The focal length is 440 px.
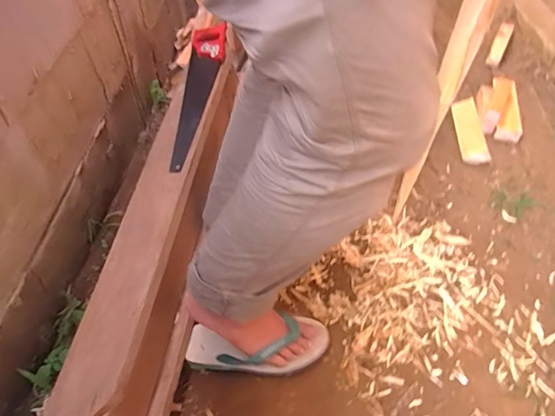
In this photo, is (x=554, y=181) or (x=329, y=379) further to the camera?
(x=554, y=181)

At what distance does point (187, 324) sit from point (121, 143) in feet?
1.896

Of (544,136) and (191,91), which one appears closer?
(191,91)

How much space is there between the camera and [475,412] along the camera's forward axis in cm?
76.6

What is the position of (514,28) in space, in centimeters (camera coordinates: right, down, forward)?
(93.9, -71.2, 174.8)

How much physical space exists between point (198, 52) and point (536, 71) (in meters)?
1.259

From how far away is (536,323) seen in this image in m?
0.928

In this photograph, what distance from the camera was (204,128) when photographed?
3.100 feet

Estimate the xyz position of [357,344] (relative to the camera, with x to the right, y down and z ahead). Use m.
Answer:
(0.151, 0.260, 0.839)

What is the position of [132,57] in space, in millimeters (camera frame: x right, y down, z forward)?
(-393, -408, 1196)

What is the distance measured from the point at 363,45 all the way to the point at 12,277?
712 millimetres

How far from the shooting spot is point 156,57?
1.384 metres

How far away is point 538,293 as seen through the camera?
3.224 ft

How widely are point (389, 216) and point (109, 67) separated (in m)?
0.772

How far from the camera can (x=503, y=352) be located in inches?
33.66

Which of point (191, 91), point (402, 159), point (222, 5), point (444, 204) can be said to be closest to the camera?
point (222, 5)

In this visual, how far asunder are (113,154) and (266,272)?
2.264 feet

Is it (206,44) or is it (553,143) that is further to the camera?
(553,143)

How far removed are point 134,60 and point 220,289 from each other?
0.819 meters

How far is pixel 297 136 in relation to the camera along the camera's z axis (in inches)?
17.43

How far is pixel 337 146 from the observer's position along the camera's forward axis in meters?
0.430

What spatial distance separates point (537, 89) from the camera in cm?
155.1

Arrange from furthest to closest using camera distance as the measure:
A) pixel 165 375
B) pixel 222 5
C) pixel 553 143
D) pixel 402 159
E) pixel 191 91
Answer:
1. pixel 553 143
2. pixel 191 91
3. pixel 165 375
4. pixel 402 159
5. pixel 222 5
